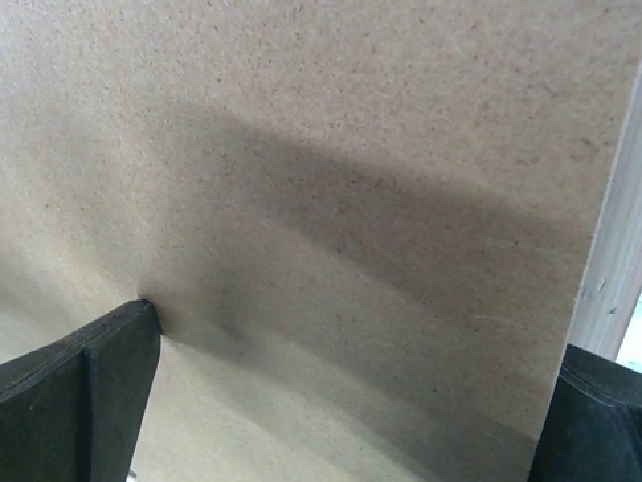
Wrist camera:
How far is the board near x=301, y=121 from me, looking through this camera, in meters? 0.082m.
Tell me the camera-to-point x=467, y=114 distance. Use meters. 0.067m.
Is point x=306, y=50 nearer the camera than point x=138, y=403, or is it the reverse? Point x=306, y=50.
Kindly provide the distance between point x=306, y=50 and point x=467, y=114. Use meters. 0.025m.
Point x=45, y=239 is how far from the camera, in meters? 0.160m.
